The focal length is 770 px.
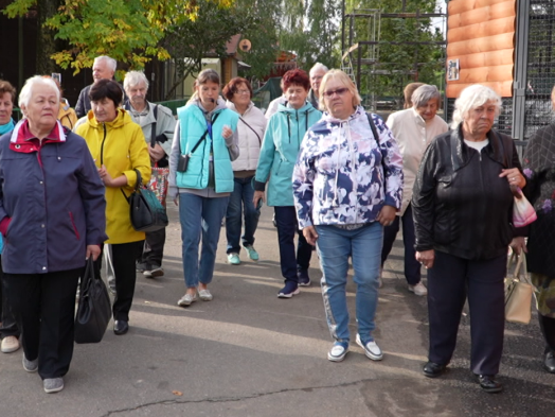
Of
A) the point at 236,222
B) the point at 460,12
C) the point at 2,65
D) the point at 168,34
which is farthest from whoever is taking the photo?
the point at 168,34

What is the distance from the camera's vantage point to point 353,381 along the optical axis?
4.69m

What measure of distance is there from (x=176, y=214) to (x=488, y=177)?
24.5 ft

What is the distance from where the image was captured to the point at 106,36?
56.6ft

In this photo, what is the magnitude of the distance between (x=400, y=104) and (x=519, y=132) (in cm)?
2005

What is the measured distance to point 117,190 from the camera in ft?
18.5

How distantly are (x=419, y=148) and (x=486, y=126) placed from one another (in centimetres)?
240

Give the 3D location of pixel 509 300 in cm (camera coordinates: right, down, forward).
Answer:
(140, 56, 465)

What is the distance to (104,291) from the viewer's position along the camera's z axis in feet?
15.9

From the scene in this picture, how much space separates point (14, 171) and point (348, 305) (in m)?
3.18

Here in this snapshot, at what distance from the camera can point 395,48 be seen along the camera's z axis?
2917 centimetres

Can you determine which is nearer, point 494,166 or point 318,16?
point 494,166

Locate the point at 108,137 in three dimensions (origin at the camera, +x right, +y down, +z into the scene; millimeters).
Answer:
(-1210, -508, 5558)

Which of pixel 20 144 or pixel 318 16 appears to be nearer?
pixel 20 144

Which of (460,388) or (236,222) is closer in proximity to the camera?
(460,388)

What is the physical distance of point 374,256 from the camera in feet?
16.4

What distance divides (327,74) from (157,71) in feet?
89.7

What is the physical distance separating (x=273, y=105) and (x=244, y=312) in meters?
3.59

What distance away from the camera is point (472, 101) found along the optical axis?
439 centimetres

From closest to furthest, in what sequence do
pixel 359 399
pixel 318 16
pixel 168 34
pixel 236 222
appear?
1. pixel 359 399
2. pixel 236 222
3. pixel 168 34
4. pixel 318 16

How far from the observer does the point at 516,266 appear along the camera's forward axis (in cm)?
472

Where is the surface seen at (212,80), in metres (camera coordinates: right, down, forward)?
(-0.53, -1.04, 6.28)

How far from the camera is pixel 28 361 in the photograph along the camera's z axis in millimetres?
4837
